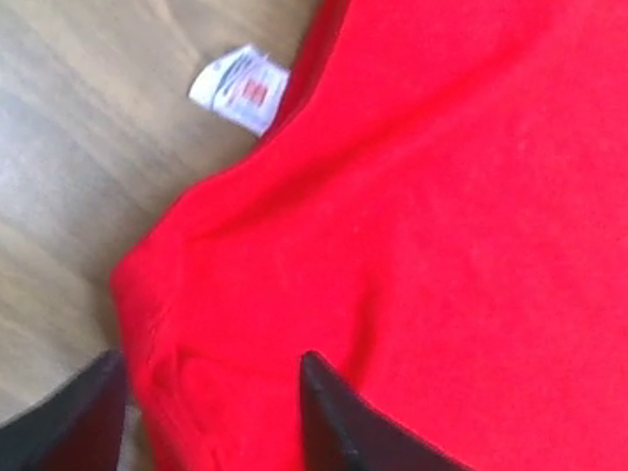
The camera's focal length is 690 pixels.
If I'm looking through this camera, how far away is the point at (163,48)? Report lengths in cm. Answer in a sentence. The range from the camera to the point at (163,48) is 22.1 cm.
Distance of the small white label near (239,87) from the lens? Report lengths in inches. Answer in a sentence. From where the picture was taken, the small white label near (239,87) is about 9.2 in away.
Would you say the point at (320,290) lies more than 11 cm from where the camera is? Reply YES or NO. YES
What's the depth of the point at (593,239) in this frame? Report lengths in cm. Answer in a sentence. Looking through the camera, the point at (593,239) is about 32.9 cm away.
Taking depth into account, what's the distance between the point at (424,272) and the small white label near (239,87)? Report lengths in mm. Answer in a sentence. The distance of the point at (424,272) from the small white label near (239,87) is about 102 mm.
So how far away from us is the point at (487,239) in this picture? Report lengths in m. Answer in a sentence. Relative to the camera, the point at (487,239) sits at a depth of 0.294 m.
